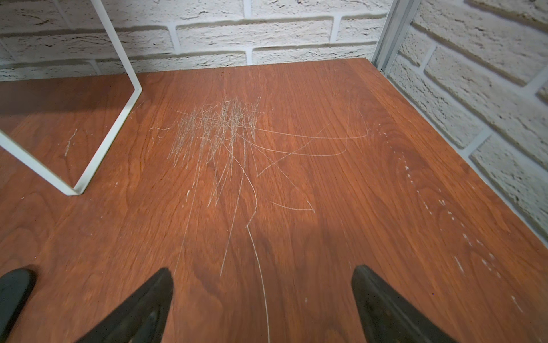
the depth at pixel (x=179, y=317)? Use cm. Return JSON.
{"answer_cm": 13.8}
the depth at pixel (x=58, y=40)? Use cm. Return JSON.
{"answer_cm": 34.9}
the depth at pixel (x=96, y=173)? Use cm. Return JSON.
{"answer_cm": 22.4}
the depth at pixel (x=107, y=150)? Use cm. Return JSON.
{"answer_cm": 24.8}
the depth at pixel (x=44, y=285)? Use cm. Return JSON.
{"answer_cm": 15.4}
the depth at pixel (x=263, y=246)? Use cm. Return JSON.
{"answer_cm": 16.7}
